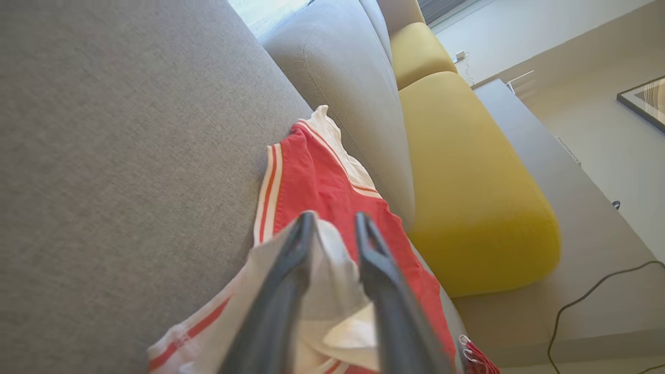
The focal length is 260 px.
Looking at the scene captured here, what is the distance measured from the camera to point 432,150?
0.93 meters

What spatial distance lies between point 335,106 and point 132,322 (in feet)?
1.53

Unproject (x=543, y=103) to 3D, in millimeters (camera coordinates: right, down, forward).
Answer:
(1320, -469, 1520)

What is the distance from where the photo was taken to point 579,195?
0.84m

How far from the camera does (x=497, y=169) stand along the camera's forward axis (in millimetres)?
747

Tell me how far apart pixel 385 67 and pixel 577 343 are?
1.12 m

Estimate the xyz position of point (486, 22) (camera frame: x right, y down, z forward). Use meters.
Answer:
(1.288, -1.301, 2.040)

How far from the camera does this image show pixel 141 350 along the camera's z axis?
9.4 centimetres

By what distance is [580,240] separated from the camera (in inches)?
29.38

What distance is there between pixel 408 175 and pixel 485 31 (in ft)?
6.35

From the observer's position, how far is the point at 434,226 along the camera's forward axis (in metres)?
0.72

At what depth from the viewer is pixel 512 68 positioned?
1.50 metres

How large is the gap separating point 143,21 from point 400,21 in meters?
2.45

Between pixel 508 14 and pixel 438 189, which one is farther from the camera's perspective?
pixel 508 14

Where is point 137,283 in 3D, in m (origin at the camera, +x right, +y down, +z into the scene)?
(-0.080, 0.044, 0.102)

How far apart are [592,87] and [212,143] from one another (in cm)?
207.8

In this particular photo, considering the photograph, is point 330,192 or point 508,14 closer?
point 330,192

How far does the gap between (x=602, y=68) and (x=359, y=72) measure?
5.819 feet

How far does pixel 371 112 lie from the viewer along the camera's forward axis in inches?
24.25

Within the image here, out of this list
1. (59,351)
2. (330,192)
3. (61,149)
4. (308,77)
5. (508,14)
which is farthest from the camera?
(508,14)

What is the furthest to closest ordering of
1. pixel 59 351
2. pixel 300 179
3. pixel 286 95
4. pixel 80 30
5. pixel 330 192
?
pixel 286 95, pixel 330 192, pixel 300 179, pixel 80 30, pixel 59 351

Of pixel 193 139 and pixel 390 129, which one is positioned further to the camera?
pixel 390 129

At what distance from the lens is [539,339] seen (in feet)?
2.13
